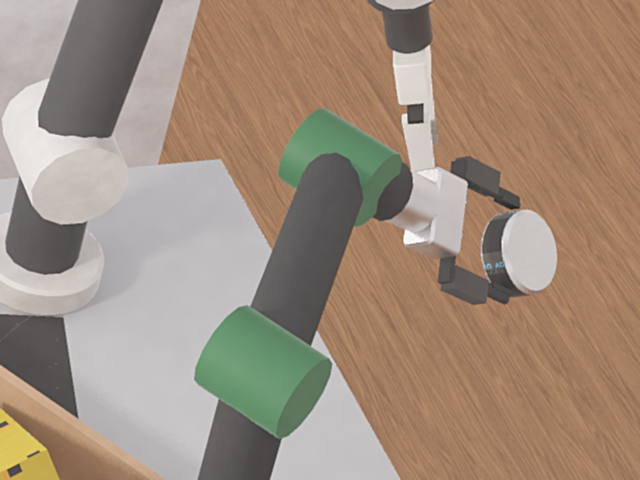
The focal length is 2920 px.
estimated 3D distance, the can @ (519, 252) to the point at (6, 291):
0.54 metres
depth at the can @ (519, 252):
2.87 metres
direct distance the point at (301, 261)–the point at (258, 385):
0.17 metres
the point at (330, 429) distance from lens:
3.01 metres
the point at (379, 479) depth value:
2.97 metres
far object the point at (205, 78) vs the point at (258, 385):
the point at (205, 78)
